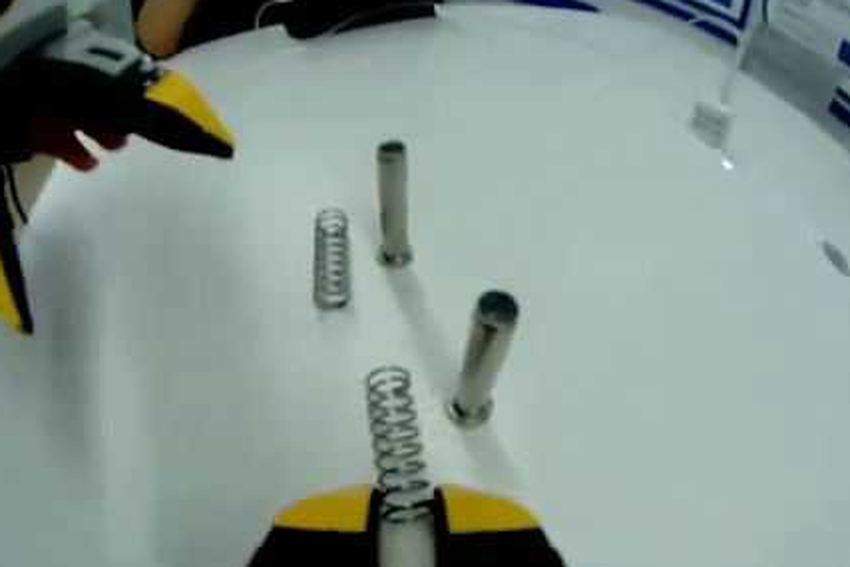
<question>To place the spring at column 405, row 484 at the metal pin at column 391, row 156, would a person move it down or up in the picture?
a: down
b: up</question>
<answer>b</answer>
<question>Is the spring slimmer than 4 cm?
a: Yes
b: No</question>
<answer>a</answer>
